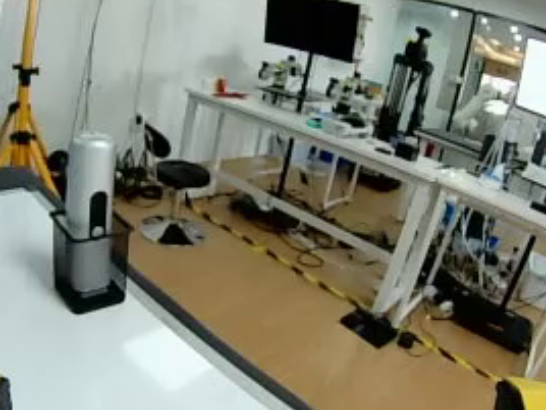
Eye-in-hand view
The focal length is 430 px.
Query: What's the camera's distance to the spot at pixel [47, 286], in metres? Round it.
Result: approx. 0.5 m
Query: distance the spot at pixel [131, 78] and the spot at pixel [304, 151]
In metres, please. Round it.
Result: approx. 1.9 m
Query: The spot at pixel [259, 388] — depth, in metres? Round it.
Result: approx. 0.4 m
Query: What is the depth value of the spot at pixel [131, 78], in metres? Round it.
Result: approx. 2.8 m
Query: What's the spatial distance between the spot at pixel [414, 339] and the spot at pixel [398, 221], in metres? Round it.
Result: approx. 1.7 m
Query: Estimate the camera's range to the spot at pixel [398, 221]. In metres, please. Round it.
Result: approx. 3.5 m
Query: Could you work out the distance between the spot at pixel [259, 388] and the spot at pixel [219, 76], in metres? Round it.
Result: approx. 3.3 m
